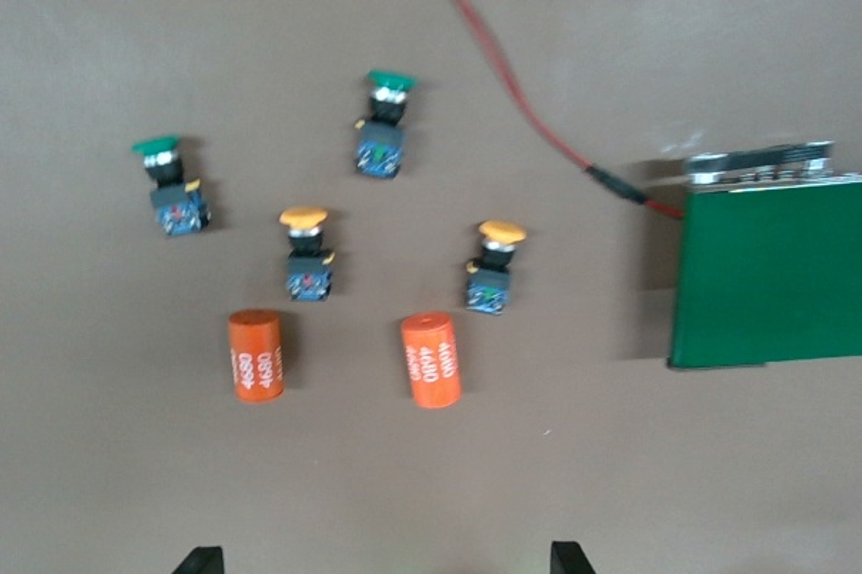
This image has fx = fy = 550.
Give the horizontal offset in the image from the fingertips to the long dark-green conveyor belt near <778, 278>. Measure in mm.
294 millimeters to the right.
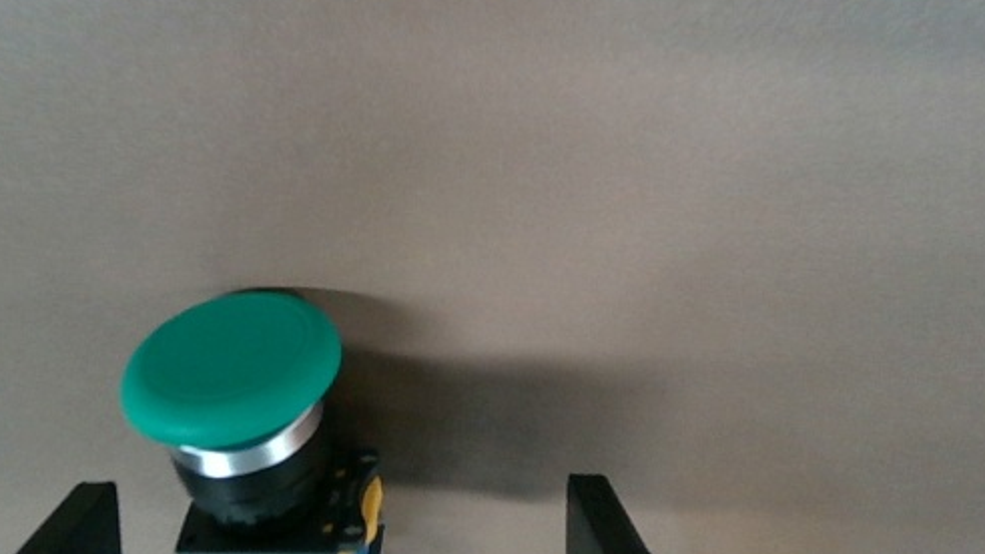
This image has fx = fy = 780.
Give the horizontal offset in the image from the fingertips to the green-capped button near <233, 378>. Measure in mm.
17 millimeters to the left.
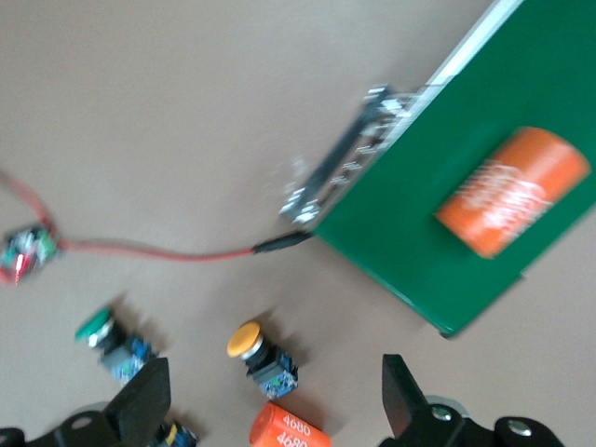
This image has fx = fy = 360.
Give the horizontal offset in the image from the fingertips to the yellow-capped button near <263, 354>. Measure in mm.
28 millimeters to the left.
